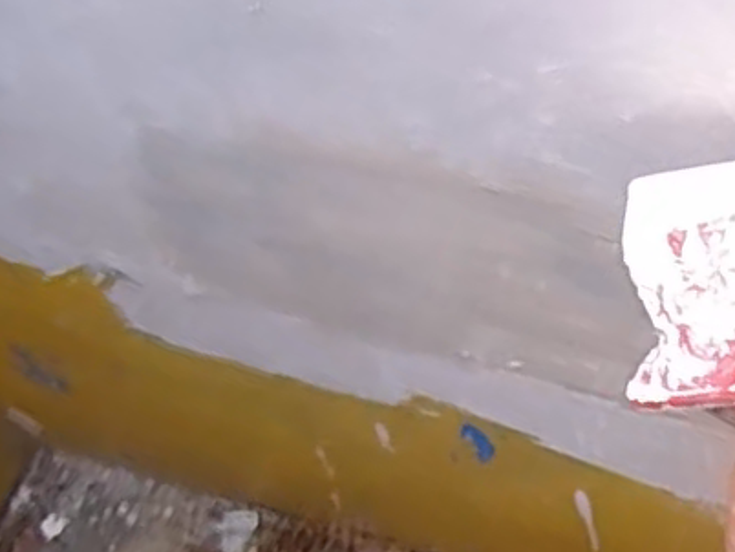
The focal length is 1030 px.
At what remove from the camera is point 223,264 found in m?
0.704

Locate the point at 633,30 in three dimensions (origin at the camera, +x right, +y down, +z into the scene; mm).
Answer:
(98, -90, 363)

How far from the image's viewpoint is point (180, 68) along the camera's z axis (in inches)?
19.46

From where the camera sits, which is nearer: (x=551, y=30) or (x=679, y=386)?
(x=679, y=386)

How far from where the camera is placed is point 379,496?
1262 millimetres

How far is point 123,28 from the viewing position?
474 mm

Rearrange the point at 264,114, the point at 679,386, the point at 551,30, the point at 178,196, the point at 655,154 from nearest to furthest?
the point at 679,386 < the point at 551,30 < the point at 655,154 < the point at 264,114 < the point at 178,196

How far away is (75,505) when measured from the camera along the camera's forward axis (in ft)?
4.992

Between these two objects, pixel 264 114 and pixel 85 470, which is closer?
pixel 264 114

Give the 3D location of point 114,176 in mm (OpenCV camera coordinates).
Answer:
(-152, -61, 633)

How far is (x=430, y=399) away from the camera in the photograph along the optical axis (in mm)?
822

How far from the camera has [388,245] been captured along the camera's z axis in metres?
0.617

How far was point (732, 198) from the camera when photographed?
1.190ft

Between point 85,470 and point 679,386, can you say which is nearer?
point 679,386

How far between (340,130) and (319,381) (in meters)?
0.371

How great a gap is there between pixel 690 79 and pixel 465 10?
91mm

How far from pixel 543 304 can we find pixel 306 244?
15.0 centimetres

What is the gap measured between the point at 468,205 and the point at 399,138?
68 millimetres

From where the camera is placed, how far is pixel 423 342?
0.737 meters

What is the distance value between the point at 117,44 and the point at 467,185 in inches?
7.16

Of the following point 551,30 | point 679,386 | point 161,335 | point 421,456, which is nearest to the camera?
point 679,386

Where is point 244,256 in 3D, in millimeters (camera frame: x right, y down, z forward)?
(-79, -14, 681)

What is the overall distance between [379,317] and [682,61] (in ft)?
1.263
